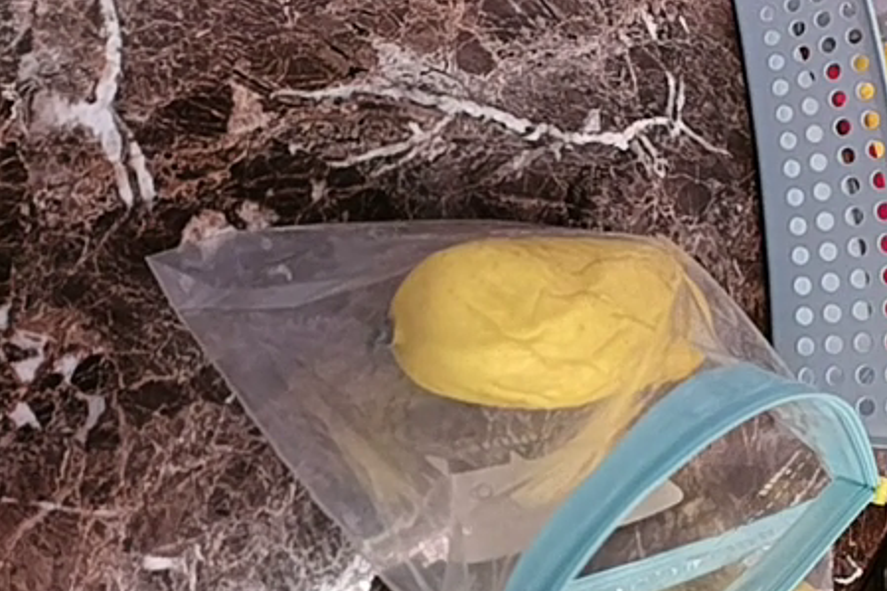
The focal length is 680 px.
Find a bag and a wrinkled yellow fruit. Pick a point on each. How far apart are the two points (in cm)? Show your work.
Bag: at (510, 376), depth ≈ 16.4 cm
Wrinkled yellow fruit: at (532, 321), depth ≈ 16.4 cm
Difference across the image ≈ 1.4 cm
Depth difference = 16.4 - 16.4 = 0.0 cm
Distance = sqrt(difference across the image^2 + depth difference^2) = sqrt(1.4^2 + 0.0^2) = 1.4 cm
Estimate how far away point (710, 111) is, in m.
0.31
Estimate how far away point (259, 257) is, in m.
0.17
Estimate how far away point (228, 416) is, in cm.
16.2
